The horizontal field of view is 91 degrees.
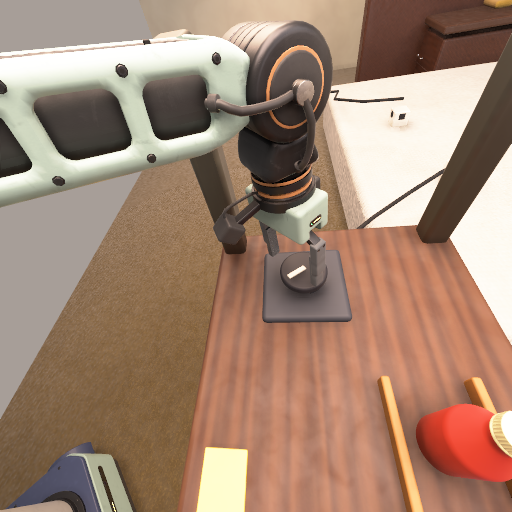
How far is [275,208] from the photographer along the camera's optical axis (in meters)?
0.256

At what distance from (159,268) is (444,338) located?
1478 millimetres

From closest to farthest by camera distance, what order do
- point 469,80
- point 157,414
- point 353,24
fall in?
point 157,414 → point 469,80 → point 353,24

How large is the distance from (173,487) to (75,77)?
120.7 centimetres

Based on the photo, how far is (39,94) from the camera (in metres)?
0.121

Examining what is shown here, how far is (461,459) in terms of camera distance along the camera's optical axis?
198 mm

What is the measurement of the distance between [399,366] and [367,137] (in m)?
1.517

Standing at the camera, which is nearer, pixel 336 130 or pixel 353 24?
pixel 336 130

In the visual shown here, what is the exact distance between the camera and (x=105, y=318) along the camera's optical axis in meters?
1.375

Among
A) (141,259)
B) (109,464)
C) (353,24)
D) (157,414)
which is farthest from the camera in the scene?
(353,24)

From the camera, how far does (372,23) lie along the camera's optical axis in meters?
2.069

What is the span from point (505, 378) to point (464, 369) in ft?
0.130

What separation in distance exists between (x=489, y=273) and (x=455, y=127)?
1.017 m

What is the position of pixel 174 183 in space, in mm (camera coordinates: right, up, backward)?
(-683, 608, -2107)

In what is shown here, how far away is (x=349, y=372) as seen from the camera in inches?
12.45

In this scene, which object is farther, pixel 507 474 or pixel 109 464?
pixel 109 464

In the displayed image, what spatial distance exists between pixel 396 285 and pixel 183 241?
1461 millimetres

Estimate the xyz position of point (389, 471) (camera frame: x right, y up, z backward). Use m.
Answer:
(0.135, -0.219, -0.255)

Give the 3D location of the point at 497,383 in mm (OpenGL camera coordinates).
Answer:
(276, -145, -287)

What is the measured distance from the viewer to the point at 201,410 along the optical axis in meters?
0.314

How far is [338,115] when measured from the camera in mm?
1711

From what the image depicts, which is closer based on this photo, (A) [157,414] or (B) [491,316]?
(B) [491,316]

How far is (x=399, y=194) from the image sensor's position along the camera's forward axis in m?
1.150
